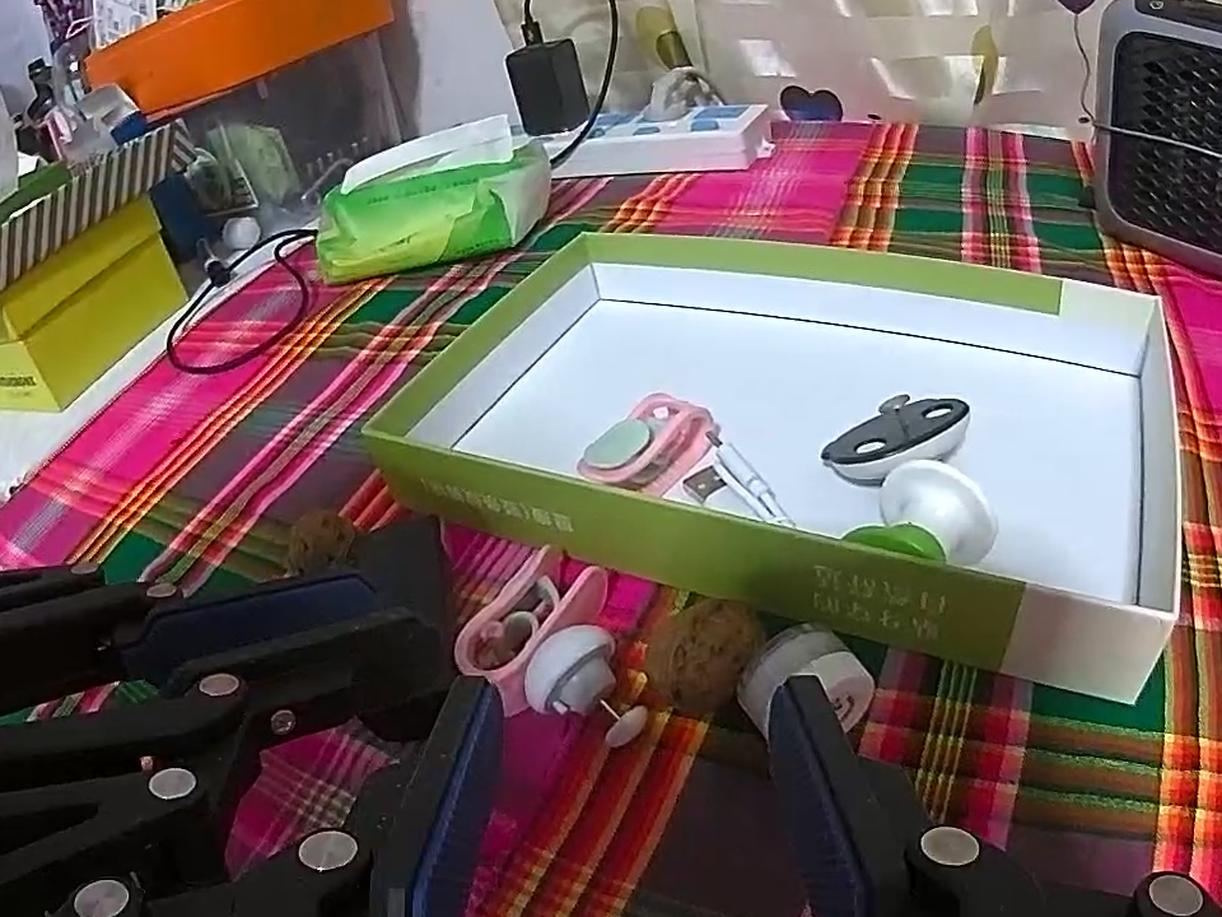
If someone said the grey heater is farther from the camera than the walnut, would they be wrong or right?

right

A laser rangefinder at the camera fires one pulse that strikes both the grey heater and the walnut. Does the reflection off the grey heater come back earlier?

no

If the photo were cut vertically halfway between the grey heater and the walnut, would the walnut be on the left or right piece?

left

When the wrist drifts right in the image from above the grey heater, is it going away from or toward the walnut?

away from

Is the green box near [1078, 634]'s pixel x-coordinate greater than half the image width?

yes

